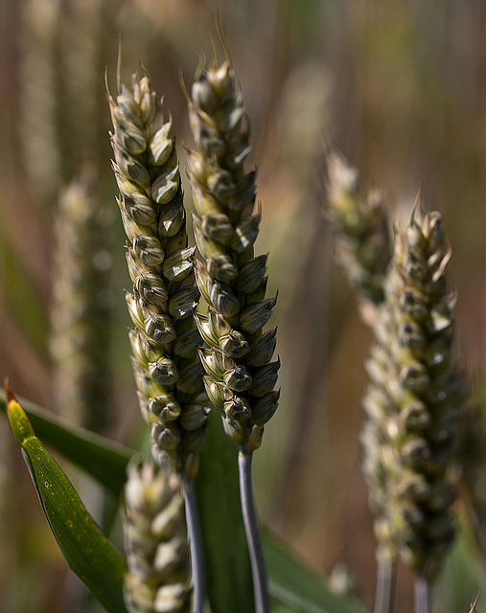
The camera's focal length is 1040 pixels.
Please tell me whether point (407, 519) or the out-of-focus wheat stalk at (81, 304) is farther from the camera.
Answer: The out-of-focus wheat stalk at (81, 304).
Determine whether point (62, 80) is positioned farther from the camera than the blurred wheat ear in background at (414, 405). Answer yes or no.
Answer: Yes.
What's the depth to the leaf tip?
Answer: 21.7 cm.
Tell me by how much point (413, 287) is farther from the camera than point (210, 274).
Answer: 4.1 cm.
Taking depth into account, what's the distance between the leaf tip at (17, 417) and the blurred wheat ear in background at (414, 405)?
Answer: 9.1 cm.
